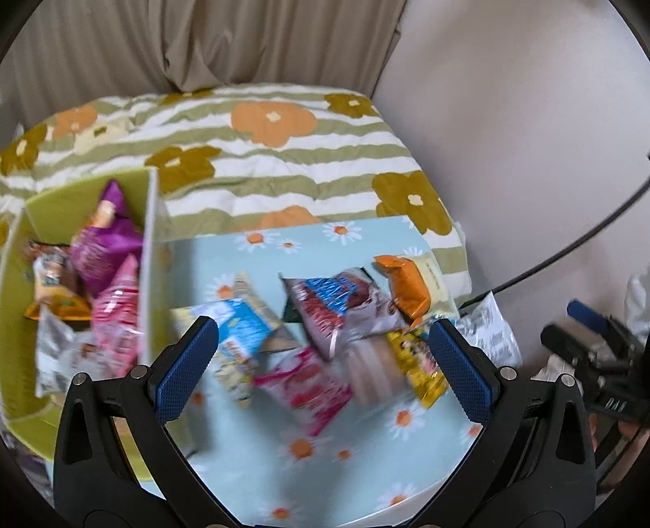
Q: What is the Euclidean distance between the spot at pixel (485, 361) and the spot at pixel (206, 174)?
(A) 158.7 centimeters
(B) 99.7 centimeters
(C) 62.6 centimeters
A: C
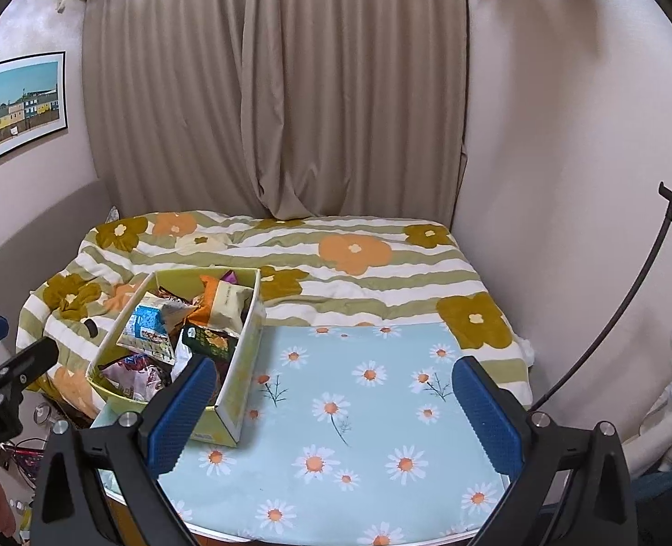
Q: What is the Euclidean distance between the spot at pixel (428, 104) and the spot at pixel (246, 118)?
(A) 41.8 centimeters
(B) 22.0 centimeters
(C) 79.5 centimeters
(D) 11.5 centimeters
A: C
